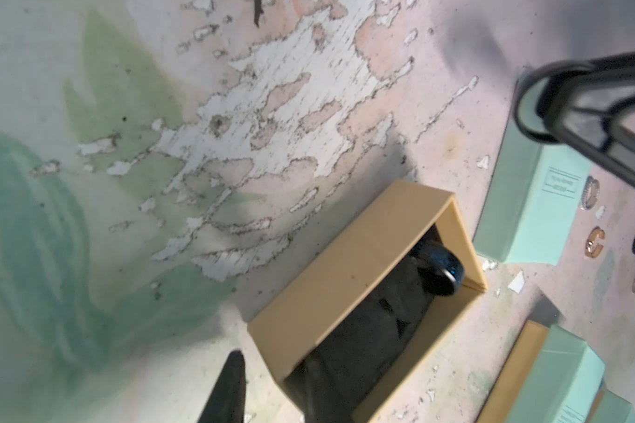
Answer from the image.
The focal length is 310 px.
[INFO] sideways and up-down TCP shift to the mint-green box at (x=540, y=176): Right 11.6 centimetres, then up 2.7 centimetres.
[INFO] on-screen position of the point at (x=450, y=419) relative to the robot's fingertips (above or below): Below.
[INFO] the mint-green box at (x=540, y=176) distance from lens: 13.6 centimetres.
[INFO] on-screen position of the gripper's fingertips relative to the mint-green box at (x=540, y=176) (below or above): Below.
